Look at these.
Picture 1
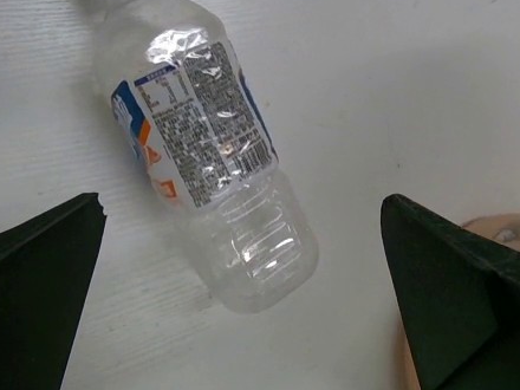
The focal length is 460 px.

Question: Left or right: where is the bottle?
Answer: left

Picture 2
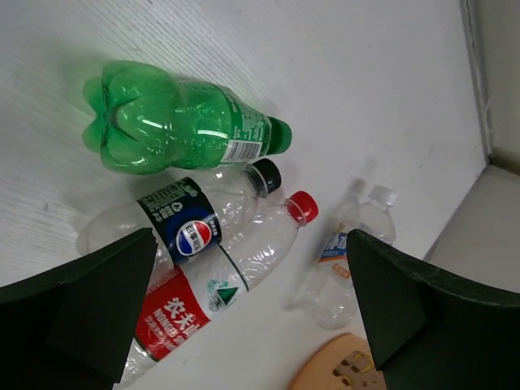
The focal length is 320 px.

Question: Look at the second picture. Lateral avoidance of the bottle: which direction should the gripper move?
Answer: right

